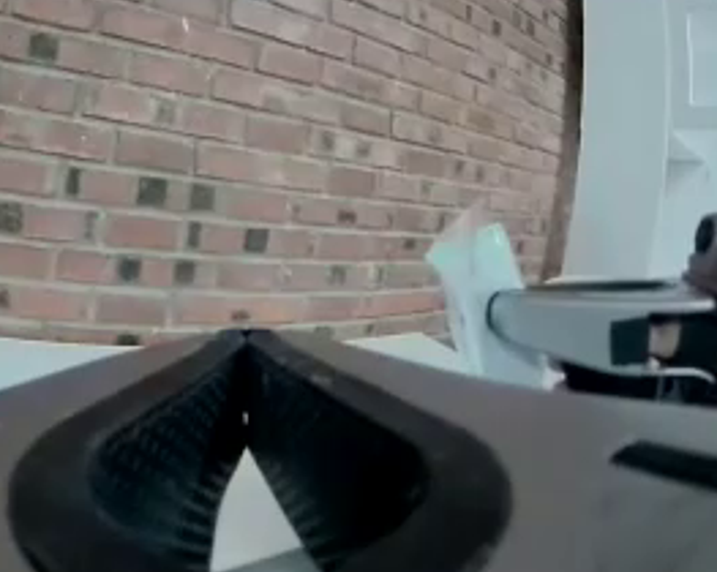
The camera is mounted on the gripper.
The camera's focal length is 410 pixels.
lens-to-point (227, 44) distance (cm): 50.7
point (470, 194) observed depth (cm): 96.4
depth of point (562, 219) (cm): 131.5
